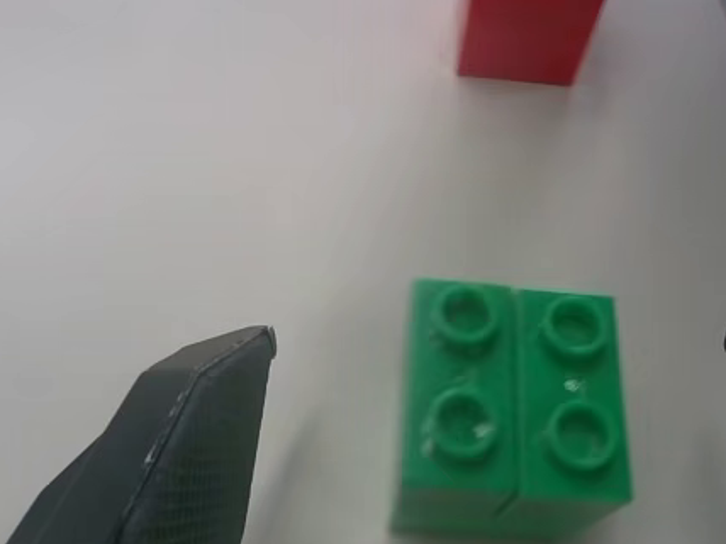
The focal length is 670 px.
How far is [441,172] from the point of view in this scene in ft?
0.500

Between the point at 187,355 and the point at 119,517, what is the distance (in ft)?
0.096

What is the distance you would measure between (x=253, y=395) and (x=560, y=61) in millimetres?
113

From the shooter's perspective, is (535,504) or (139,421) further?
(535,504)

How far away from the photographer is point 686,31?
0.567ft

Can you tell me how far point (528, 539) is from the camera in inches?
4.21

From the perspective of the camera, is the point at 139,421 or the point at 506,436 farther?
the point at 506,436

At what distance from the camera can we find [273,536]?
0.367 feet

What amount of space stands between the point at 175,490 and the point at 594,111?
13.5 cm

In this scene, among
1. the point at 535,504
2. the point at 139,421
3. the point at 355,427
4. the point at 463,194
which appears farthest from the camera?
the point at 463,194

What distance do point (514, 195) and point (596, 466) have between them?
7.7 centimetres

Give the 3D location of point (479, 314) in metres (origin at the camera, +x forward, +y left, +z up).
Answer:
(0.100, -0.017, -0.006)

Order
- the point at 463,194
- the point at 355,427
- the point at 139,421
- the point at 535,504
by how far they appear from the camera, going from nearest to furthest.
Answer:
the point at 139,421 → the point at 535,504 → the point at 355,427 → the point at 463,194

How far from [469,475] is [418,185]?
0.258ft

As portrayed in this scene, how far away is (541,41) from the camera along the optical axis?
15.4cm

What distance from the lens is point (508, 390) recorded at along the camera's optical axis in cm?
9.3

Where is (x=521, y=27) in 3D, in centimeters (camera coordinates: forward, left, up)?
(15.2, -3.6, 5.6)

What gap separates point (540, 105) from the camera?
6.35 inches

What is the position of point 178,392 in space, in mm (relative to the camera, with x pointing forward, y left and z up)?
(72, 19, -13)

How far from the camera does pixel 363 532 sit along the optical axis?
0.366 feet

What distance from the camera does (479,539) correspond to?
0.109 m
